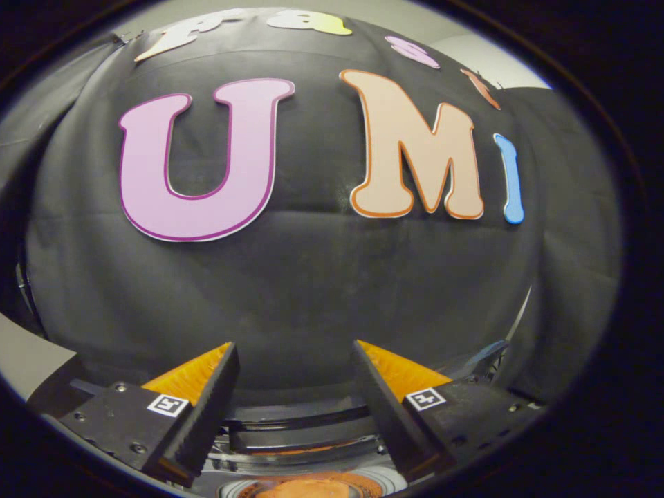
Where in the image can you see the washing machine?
(298, 433)

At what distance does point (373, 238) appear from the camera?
34.5cm

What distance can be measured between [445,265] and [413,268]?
0.081 meters

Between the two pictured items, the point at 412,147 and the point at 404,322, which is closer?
the point at 412,147

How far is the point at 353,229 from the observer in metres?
0.332

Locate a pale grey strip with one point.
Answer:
[14,349]

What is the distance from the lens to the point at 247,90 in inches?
9.82

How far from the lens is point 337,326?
35.6 cm

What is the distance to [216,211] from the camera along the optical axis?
0.273m

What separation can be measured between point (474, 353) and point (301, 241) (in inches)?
25.57

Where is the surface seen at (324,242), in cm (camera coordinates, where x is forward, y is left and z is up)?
(32.4, 1.0, 1.1)

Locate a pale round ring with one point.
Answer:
(384, 478)

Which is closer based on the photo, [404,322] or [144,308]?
[144,308]

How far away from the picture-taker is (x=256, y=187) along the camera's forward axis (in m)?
0.281

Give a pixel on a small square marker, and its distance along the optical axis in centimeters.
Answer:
[167, 404], 4.7 centimeters

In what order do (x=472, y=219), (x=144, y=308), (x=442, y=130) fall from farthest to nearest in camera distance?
(x=472, y=219)
(x=442, y=130)
(x=144, y=308)

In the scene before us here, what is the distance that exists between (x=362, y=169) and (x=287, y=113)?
0.149 metres

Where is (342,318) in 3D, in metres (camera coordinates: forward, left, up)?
(0.355, -0.019, -0.130)

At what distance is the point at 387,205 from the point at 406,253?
98 millimetres

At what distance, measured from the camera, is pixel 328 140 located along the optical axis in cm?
30.0

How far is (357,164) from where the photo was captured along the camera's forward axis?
0.316 m
